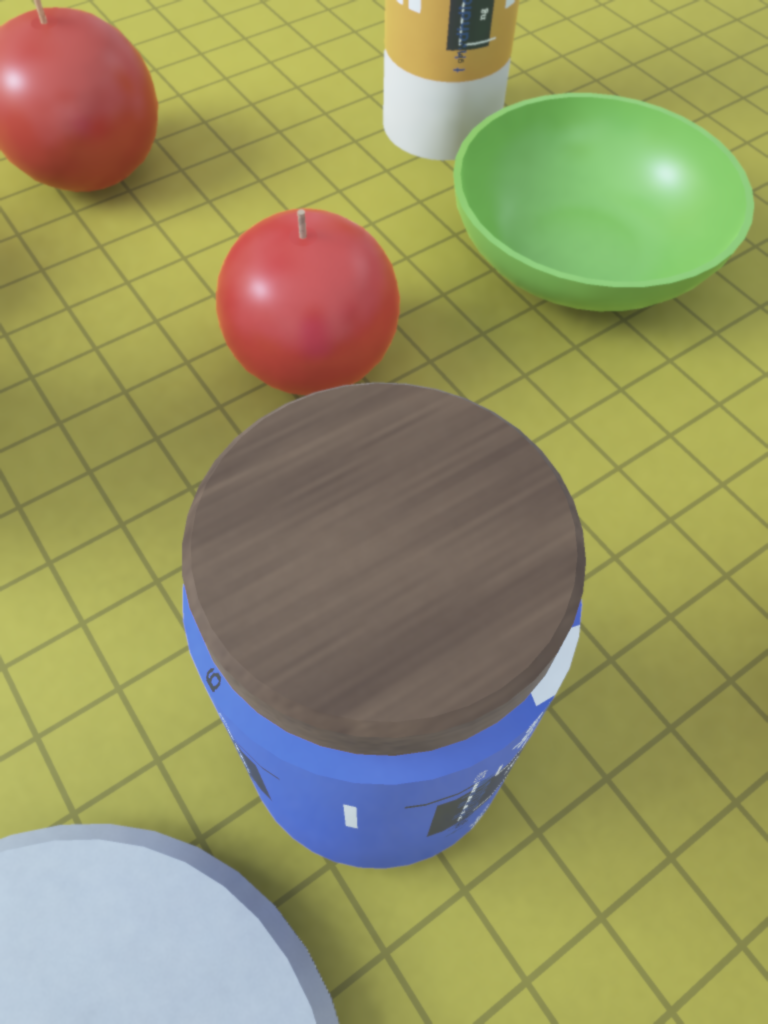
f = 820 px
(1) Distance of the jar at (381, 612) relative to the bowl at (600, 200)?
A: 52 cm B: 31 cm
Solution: B: 31 cm
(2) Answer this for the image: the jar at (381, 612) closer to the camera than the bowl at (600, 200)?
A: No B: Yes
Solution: B: Yes
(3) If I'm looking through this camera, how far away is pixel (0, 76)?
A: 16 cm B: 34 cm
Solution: B: 34 cm
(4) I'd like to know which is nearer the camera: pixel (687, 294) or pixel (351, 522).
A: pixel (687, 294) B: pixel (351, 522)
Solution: B: pixel (351, 522)
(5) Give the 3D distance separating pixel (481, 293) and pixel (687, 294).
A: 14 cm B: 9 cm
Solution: B: 9 cm
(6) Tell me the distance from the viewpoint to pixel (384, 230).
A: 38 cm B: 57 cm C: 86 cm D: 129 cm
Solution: A: 38 cm
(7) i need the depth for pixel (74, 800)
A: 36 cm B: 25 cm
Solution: B: 25 cm
